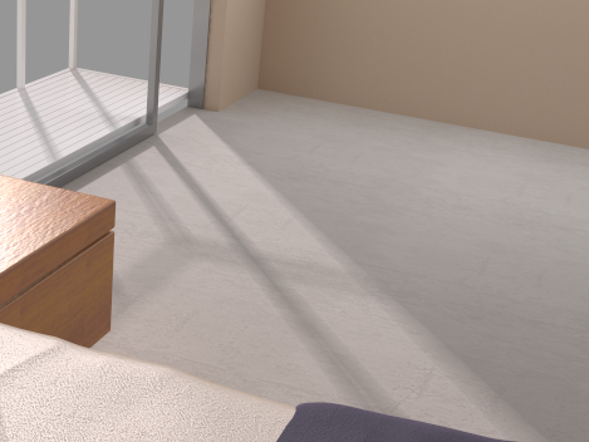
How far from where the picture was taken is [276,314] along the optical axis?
3663 millimetres

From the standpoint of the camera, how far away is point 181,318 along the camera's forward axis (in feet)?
11.7

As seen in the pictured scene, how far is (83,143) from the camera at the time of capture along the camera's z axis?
4.88 metres

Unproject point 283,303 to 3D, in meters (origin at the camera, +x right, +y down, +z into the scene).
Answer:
(-0.04, 0.28, 3.75)

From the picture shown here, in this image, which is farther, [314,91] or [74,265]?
[314,91]

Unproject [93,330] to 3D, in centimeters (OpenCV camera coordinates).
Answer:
(-54, 29, 295)

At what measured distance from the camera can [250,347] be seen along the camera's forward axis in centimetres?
343

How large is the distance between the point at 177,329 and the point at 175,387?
1456 mm

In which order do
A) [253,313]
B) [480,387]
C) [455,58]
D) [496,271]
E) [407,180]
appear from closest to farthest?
1. [480,387]
2. [253,313]
3. [496,271]
4. [407,180]
5. [455,58]

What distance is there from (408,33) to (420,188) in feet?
4.25

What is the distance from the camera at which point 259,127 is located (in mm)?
5637

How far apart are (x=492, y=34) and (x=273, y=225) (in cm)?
206

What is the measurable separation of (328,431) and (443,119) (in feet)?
14.1

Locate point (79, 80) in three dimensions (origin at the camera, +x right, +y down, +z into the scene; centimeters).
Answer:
(-113, -74, 585)

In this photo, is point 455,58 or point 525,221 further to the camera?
point 455,58

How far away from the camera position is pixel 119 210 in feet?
14.4

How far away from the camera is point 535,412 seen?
3237 millimetres

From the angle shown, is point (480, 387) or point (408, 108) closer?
point (480, 387)

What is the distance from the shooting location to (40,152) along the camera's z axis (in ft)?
15.5

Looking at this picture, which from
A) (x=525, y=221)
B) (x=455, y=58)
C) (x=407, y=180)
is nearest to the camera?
(x=525, y=221)

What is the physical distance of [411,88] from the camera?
6.05 meters

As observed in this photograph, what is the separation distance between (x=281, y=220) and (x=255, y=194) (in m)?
0.30

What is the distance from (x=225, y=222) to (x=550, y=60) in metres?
2.27
